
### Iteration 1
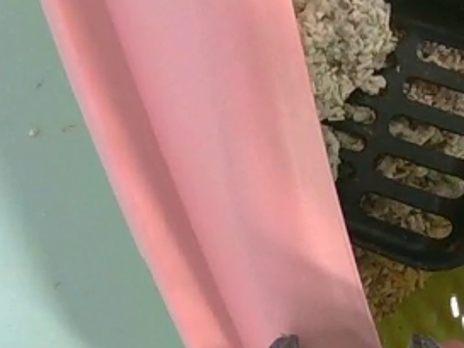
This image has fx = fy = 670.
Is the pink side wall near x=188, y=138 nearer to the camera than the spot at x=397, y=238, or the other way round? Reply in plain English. Between the spot at x=397, y=238 and the pink side wall near x=188, y=138, the lens is nearest to the pink side wall near x=188, y=138.
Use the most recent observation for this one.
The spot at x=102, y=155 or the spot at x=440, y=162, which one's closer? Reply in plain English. Of the spot at x=102, y=155 and the spot at x=440, y=162, the one nearer the lens is the spot at x=102, y=155.
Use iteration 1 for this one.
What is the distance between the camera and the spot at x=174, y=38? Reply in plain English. Relative to the camera, the spot at x=174, y=38 sits at a depth of 142 millimeters.

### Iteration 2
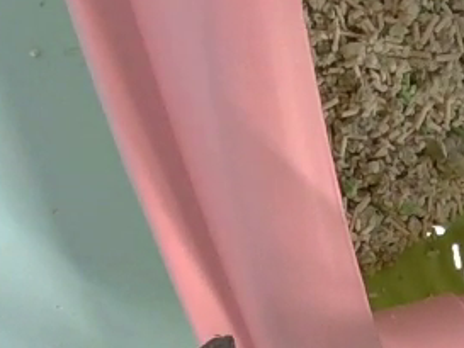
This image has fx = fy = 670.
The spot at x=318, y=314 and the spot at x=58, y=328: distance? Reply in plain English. A straight line from the spot at x=318, y=314 to the spot at x=58, y=328 would be 130 millimeters long.
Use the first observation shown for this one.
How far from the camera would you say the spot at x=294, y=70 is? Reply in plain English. The spot at x=294, y=70 is at a depth of 129 millimeters.
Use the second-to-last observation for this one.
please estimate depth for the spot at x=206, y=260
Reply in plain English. Seen from the camera, the spot at x=206, y=260 lies at a depth of 163 millimeters.

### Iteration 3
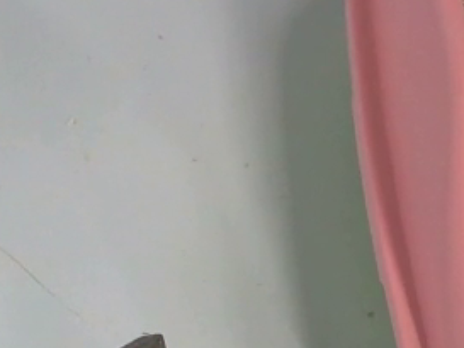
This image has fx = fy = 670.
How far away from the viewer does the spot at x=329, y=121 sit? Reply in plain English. Seen from the camera, the spot at x=329, y=121 lies at a depth of 423 millimeters.
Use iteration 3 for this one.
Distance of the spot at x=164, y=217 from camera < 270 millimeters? No.
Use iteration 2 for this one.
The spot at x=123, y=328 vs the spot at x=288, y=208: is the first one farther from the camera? Yes.
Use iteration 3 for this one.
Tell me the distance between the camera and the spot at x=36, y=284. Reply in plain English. The estimated depth of the spot at x=36, y=284 from the camera is 380 millimeters.
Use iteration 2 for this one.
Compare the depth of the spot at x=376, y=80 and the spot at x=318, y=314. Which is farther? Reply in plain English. Looking at the spot at x=376, y=80 and the spot at x=318, y=314, the one further back is the spot at x=376, y=80.
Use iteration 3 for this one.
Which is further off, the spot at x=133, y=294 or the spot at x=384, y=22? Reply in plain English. Comparing the spot at x=384, y=22 and the spot at x=133, y=294, the more distant object is the spot at x=133, y=294.
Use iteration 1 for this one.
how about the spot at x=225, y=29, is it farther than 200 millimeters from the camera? No.
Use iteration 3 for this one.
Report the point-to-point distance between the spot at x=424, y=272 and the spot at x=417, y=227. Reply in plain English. From the spot at x=424, y=272 to the spot at x=417, y=227 it is 20 millimeters.
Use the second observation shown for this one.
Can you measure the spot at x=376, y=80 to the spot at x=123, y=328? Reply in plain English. The 3D distance between the spot at x=376, y=80 and the spot at x=123, y=328 comes to 127 millimeters.
